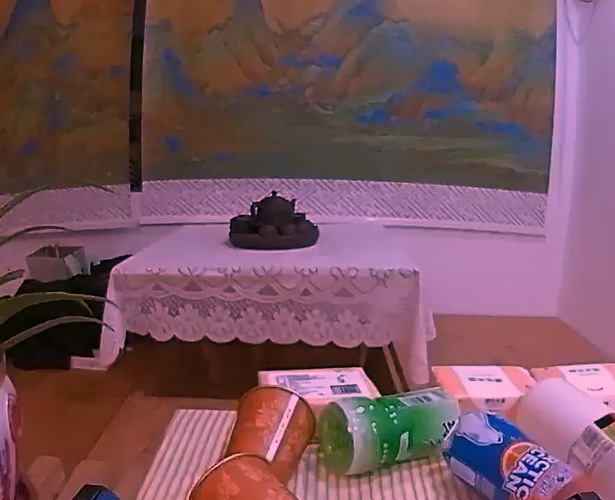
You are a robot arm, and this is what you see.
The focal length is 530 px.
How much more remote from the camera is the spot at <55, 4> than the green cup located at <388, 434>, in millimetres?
1264
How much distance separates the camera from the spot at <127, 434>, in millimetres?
1084
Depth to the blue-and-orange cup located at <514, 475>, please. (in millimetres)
341
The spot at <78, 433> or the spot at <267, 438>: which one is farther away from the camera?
spot at <78, 433>
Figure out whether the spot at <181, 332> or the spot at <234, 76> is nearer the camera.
spot at <181, 332>
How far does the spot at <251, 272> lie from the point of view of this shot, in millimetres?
1169
